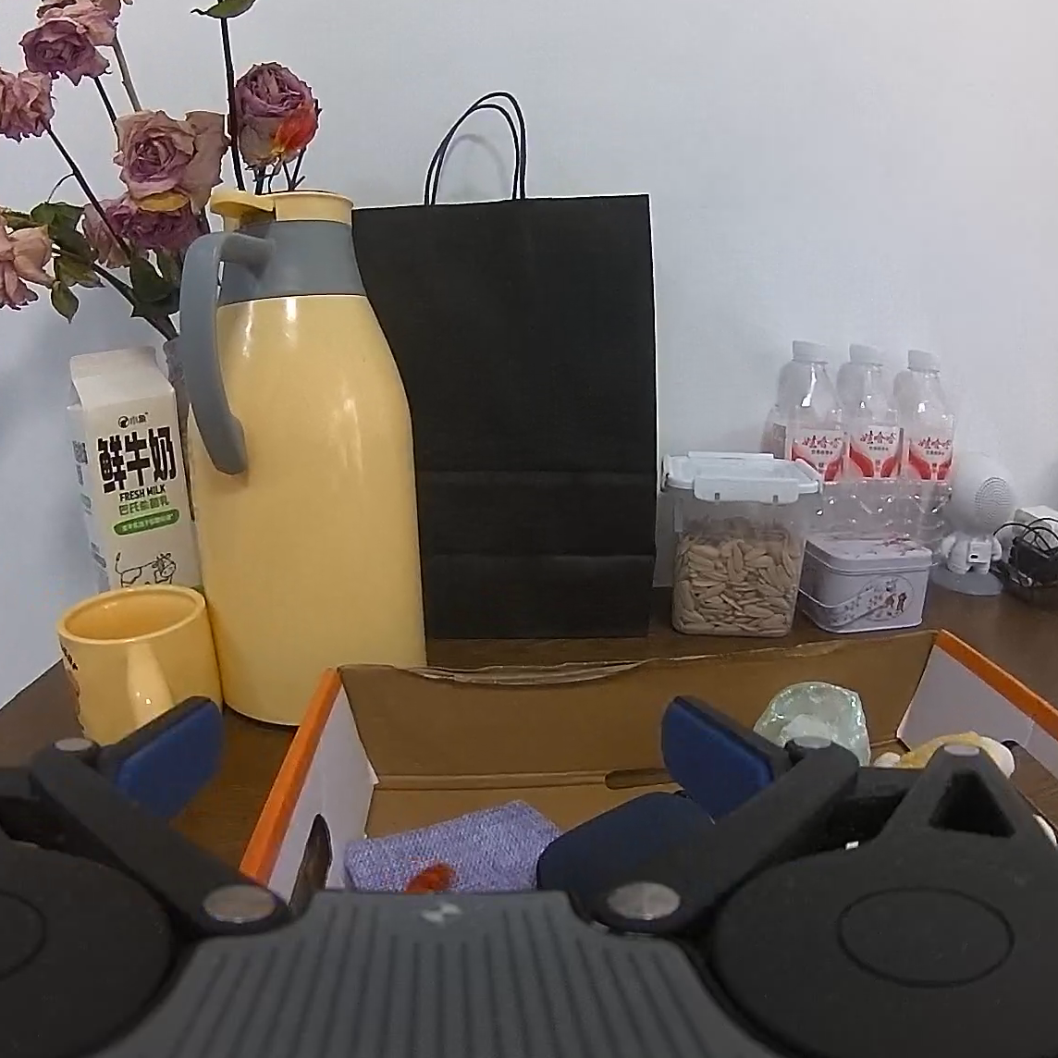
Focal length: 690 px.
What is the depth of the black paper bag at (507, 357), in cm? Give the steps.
Actual size ≈ 32.7 cm
Endpoints: (501, 201), (518, 636)
Apparent size = √((518 − 501)² + (636 − 201)²) = 435 px
Depth = focal length × actual size ÷ apparent size = 690 × 32.7 ÷ 435 = 51.9 cm
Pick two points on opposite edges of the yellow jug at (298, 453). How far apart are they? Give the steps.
Actual size ≈ 13.1 cm
Endpoints: (190, 464), (411, 443)
Apparent size = √((411 − 190)² + (464 − 443)²) = 222 px
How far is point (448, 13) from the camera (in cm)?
51.0
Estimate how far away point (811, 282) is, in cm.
54.4
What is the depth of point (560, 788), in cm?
33.0
